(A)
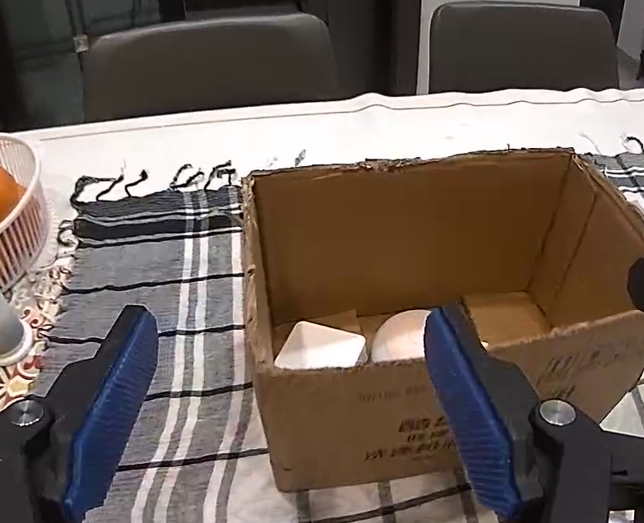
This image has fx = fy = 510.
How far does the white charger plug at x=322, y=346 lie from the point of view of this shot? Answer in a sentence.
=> Its depth is about 34.9 cm.
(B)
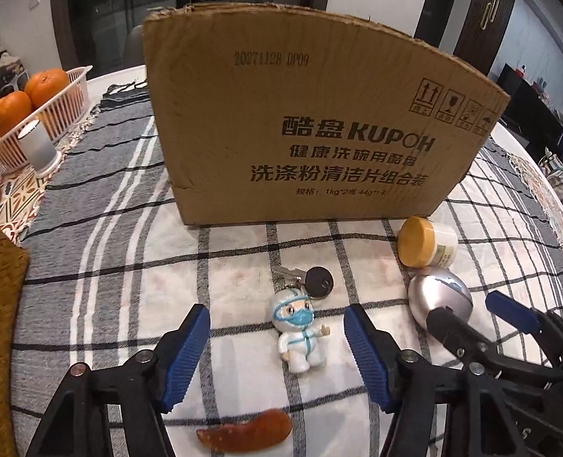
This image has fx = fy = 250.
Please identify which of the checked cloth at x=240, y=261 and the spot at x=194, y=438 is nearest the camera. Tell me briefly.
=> The spot at x=194, y=438.
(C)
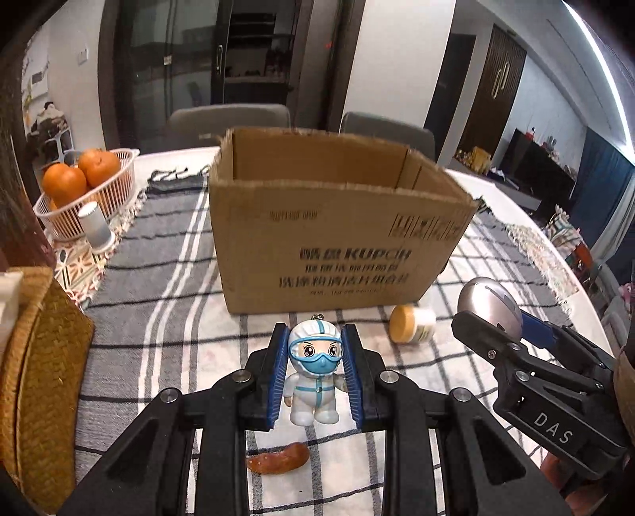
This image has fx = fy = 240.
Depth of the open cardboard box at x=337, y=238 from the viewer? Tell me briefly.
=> Looks like 18.6 cm.
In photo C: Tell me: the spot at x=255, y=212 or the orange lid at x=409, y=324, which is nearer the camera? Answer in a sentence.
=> The spot at x=255, y=212 sits closer.
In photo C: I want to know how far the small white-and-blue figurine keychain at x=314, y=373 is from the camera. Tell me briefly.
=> Looks like 10.2 cm.
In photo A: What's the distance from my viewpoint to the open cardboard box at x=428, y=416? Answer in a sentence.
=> The depth is 24.2 cm.
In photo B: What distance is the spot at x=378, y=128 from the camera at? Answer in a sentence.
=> The spot at x=378, y=128 sits about 12.7 cm away.
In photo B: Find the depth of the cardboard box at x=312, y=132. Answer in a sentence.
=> I'd say 12.7 cm.
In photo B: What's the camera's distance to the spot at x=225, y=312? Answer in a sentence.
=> The camera is 15.2 cm from the spot at x=225, y=312.
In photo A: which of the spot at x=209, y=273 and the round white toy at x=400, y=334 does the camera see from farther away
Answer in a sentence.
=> It's the spot at x=209, y=273.
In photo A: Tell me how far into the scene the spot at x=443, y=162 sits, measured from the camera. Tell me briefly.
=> Depth: 31.2 cm.
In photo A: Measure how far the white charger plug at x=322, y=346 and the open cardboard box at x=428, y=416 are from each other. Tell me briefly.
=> About 12.1 cm.
